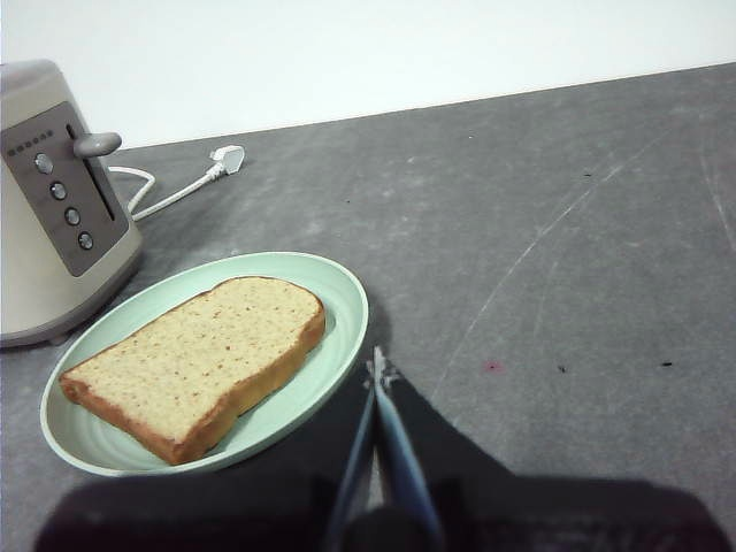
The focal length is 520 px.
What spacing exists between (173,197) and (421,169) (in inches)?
11.61

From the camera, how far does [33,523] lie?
26.3cm

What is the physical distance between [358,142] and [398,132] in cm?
5.4

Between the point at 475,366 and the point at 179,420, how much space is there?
0.17 meters

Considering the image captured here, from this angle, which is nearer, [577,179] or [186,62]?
[577,179]

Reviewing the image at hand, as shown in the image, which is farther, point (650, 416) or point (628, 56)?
point (628, 56)

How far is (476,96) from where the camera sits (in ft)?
2.37

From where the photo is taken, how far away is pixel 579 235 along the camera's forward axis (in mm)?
394

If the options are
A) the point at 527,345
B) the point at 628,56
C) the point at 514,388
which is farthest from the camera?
the point at 628,56

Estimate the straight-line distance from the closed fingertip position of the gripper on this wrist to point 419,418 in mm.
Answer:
36

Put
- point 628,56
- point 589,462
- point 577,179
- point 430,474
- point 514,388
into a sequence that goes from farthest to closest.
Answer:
1. point 628,56
2. point 577,179
3. point 514,388
4. point 589,462
5. point 430,474

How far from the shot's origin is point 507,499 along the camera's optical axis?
0.182 feet

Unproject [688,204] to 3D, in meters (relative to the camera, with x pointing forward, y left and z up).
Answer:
(0.401, -0.239, 0.054)

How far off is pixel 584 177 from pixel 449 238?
0.478 ft

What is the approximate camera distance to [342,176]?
1.930ft

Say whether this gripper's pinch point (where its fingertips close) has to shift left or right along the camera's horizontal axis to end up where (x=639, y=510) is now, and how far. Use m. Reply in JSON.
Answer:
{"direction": "right", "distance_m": 0.028}

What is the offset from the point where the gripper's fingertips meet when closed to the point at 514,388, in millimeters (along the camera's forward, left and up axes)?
(149, -75, -36)

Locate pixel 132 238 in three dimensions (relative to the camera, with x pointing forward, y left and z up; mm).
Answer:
(467, 219, 32)

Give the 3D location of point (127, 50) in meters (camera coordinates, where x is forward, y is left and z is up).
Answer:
(0.756, 0.363, 0.326)

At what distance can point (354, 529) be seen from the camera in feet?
0.31

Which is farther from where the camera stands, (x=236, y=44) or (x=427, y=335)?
(x=236, y=44)

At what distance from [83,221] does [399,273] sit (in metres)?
0.25

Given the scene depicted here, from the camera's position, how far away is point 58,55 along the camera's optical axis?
77.5 cm

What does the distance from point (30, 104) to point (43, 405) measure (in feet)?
0.68

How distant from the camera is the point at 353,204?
1.703ft

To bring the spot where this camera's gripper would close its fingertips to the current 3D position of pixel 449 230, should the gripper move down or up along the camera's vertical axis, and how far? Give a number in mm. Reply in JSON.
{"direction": "up", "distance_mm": 63}

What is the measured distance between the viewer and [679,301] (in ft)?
1.03
